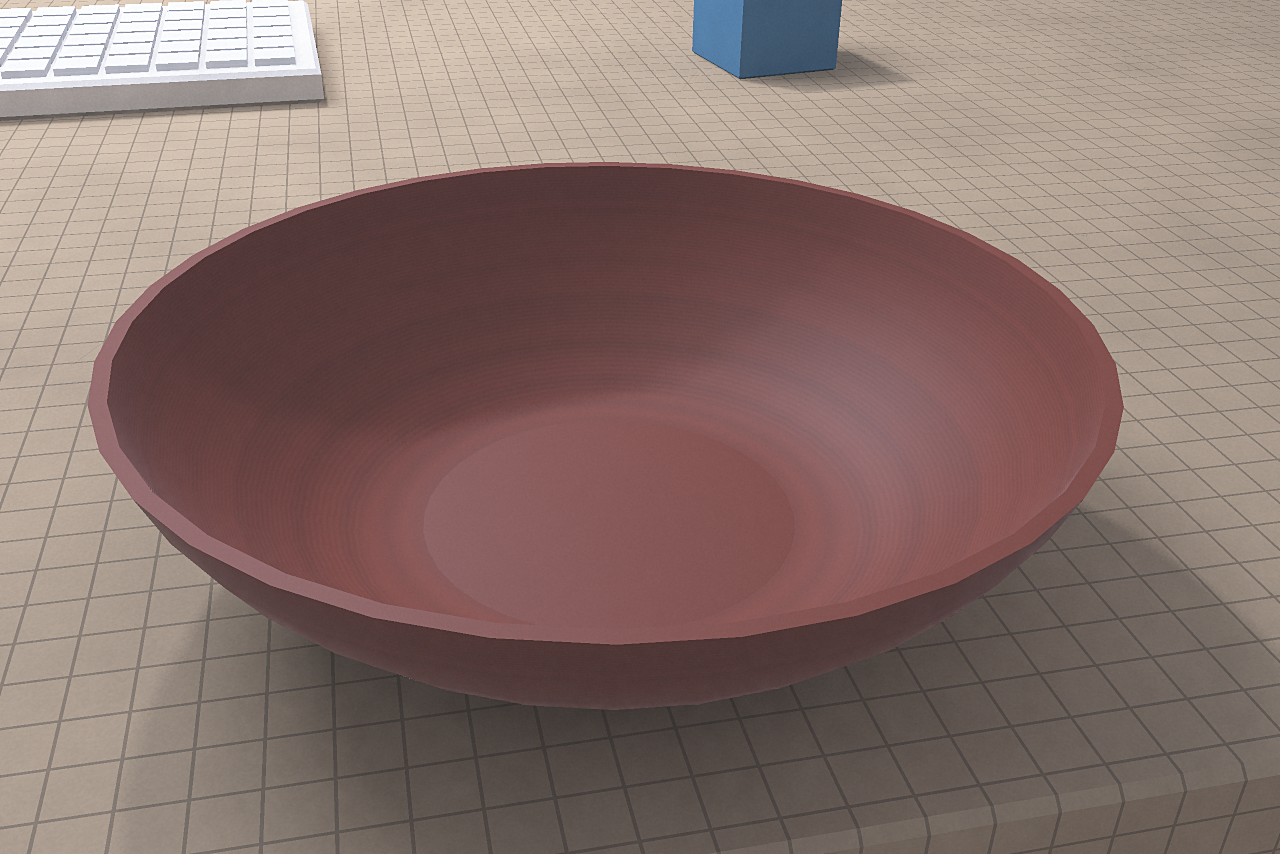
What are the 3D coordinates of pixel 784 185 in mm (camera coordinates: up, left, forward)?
(59, -35, 309)

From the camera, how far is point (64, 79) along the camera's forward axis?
49.4 centimetres

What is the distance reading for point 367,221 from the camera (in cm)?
29.8

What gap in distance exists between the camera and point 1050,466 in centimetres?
22.5

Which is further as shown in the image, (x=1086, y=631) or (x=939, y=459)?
(x=939, y=459)

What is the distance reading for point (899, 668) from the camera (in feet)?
0.751

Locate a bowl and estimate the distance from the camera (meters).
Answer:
[605, 426], 0.293 meters

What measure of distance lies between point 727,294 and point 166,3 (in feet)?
1.598

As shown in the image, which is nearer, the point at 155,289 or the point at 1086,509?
the point at 155,289

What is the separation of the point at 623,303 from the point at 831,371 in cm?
5.6

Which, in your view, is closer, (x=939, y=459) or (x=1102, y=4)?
(x=939, y=459)

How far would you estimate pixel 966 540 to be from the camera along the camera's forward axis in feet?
0.752

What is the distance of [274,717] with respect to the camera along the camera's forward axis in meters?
0.216

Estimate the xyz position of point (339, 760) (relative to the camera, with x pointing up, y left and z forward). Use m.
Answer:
(-0.054, 0.049, 0.207)

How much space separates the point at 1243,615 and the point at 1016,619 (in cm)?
4.4

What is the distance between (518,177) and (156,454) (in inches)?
4.99

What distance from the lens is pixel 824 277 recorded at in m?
0.304

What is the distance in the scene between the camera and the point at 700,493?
0.884 feet
